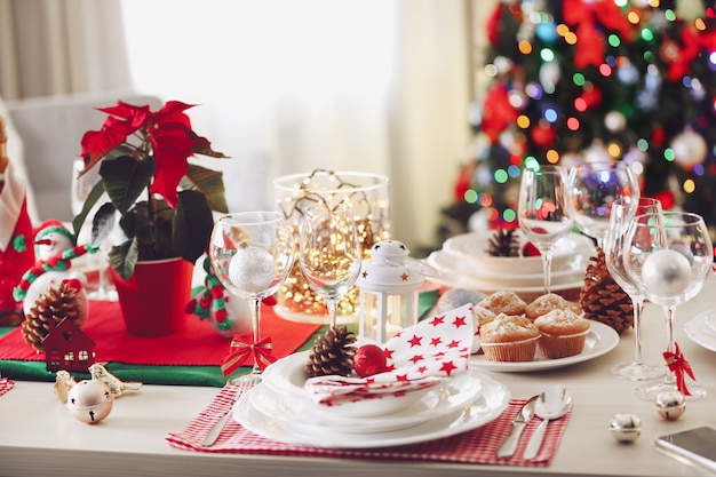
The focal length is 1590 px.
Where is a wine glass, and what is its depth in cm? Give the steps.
Location: (668, 273)
Opposite edges: (668, 212), (668, 390)
Apparent span = 390 - 212 = 178 px
Actual span ≈ 19.4 cm
Depth = focal length × actual span / apparent span = 1590 × 19.4 / 178 = 173.3 cm
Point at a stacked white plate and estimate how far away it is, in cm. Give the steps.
Location: (366, 415)
Opposite edges: (233, 411), (506, 406)
Apparent span = √((506 - 233)² + (411 - 406)²) = 273 px
Actual span ≈ 28.4 cm
Depth = focal length × actual span / apparent span = 1590 × 28.4 / 273 = 165.4 cm
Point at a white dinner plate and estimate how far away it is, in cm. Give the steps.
Location: (387, 438)
Opposite edges: (245, 427), (506, 406)
Apparent span = √((506 - 245)² + (427 - 406)²) = 262 px
Actual span ≈ 27.2 cm
Depth = focal length × actual span / apparent span = 1590 × 27.2 / 262 = 165.1 cm
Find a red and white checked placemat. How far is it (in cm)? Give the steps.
Location: (422, 451)
Opposite edges: (168, 434), (556, 447)
Apparent span = √((556 - 168)² + (447 - 434)²) = 388 px
Actual span ≈ 40.1 cm
Depth = focal length × actual span / apparent span = 1590 × 40.1 / 388 = 164.3 cm
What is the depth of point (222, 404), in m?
1.786
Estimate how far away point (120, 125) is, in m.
2.009
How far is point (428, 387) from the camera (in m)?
1.644
